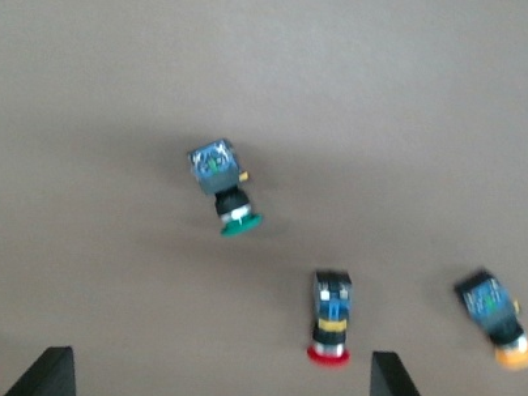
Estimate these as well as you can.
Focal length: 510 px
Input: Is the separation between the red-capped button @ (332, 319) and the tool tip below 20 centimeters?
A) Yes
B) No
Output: B
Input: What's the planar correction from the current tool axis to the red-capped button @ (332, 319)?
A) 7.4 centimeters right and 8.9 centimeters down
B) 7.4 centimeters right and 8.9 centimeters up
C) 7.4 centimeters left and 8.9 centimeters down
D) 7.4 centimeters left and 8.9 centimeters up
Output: A
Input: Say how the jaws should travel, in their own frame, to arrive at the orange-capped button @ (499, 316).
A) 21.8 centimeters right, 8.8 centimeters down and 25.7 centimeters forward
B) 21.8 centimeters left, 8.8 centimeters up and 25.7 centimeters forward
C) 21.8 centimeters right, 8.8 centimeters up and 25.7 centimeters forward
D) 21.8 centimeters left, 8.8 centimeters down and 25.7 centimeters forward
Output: A
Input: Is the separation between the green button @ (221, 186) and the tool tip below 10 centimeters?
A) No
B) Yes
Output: A
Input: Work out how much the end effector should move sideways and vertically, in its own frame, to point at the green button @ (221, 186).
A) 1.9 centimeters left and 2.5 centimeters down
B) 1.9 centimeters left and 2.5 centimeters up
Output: B
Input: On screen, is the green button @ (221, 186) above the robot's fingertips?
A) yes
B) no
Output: A
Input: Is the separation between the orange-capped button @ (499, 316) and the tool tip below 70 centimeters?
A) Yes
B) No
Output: A
